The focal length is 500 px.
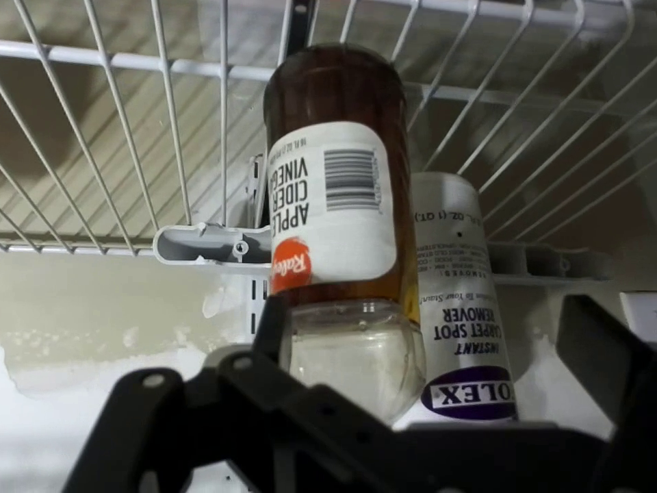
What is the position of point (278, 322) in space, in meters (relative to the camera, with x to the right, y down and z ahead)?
(-0.013, 0.020, 0.134)

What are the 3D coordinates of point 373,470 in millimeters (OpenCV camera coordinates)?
(7, 33, 74)

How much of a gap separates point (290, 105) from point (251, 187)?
30.6 cm

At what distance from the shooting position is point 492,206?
1.884ft

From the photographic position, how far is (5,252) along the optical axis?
44.1cm

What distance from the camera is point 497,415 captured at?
0.264 metres

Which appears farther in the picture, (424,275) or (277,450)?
(424,275)

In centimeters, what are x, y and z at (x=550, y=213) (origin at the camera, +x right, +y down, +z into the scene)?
(25.4, -3.7, 57.3)

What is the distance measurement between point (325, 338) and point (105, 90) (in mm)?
452

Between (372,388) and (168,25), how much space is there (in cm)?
54.0

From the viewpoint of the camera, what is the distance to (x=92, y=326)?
0.436 m

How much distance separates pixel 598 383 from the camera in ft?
0.445

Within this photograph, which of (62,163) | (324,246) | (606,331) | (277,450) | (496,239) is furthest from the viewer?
(496,239)

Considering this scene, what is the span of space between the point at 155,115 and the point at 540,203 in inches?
17.21

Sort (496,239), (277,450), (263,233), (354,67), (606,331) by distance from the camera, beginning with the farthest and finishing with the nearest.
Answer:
(496,239) → (263,233) → (354,67) → (606,331) → (277,450)

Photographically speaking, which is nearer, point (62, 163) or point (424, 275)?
point (424, 275)

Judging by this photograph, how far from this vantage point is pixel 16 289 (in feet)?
1.428

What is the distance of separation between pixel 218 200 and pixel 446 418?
1.064ft

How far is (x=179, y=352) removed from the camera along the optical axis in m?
0.442

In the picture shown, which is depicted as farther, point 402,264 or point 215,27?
point 215,27

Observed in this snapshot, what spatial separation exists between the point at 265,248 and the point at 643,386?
315 mm

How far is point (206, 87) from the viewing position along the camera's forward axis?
1.774 feet

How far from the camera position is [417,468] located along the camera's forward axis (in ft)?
0.242
